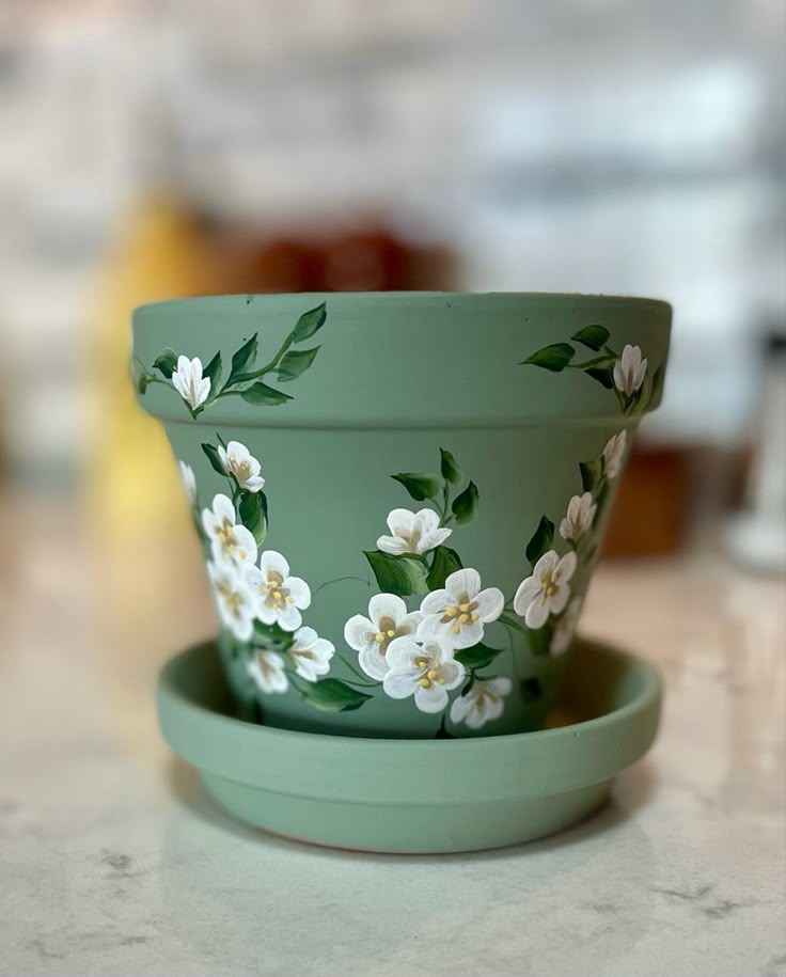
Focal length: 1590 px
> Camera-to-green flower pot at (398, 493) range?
~42.1 cm
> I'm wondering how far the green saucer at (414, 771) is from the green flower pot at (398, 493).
~7.4 cm
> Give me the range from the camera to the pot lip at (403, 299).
~40.3 cm
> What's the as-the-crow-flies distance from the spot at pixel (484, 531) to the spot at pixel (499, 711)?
~5.7 cm
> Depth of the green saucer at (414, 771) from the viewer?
~42.1 cm
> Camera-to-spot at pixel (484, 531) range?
~42.8 cm
